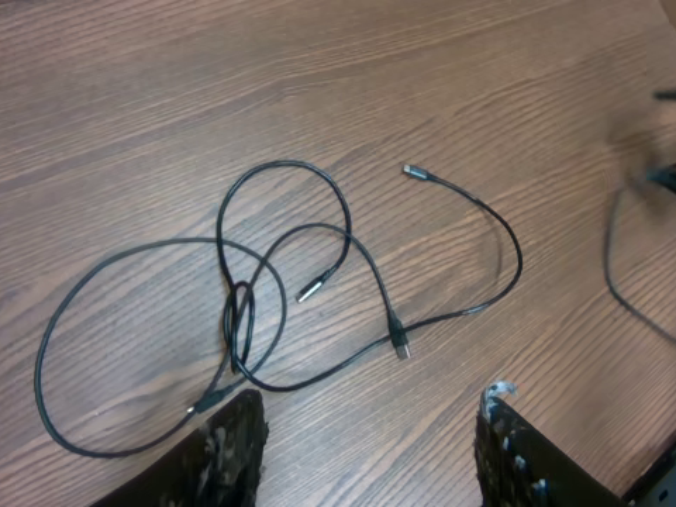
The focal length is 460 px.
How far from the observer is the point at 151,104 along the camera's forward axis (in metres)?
0.464

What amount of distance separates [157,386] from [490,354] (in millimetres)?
335

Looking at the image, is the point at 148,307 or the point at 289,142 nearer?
the point at 148,307

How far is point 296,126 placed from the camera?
496mm

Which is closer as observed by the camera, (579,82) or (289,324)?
(289,324)

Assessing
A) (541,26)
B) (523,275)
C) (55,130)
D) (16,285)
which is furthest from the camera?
(541,26)

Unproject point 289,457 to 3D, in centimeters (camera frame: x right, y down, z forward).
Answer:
(-4.4, 18.6, 42.2)

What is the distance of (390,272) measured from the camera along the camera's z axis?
485mm

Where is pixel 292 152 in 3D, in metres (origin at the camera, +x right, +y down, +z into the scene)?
(-0.047, -0.106, 0.488)

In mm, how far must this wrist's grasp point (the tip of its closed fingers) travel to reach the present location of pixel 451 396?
409

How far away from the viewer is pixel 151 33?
0.481 metres

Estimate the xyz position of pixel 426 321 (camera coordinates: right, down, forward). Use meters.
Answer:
(0.093, 0.072, 0.475)

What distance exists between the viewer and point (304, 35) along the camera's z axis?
52.3 cm

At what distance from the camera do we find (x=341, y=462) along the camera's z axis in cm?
43.2

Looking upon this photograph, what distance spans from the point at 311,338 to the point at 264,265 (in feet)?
0.278

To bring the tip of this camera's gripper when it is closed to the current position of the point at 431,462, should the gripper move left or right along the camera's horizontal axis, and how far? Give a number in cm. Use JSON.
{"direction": "right", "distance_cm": 8.7}

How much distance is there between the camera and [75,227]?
0.424 metres

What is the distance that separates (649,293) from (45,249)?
67.9cm

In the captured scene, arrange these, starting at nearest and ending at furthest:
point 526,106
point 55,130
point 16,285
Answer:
point 16,285 < point 55,130 < point 526,106

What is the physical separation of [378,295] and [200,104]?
0.265m

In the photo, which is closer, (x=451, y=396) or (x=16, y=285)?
(x=16, y=285)

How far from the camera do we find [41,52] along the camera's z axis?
45.1 centimetres

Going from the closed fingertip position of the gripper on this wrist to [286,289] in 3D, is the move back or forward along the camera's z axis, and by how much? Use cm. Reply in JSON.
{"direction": "forward", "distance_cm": 36.1}

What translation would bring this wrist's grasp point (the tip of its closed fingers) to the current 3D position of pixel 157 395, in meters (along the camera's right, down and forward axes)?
(-0.163, 0.089, 0.314)

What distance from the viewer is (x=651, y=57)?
2.177 feet

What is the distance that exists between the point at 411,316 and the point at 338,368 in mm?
95

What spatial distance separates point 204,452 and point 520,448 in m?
0.047
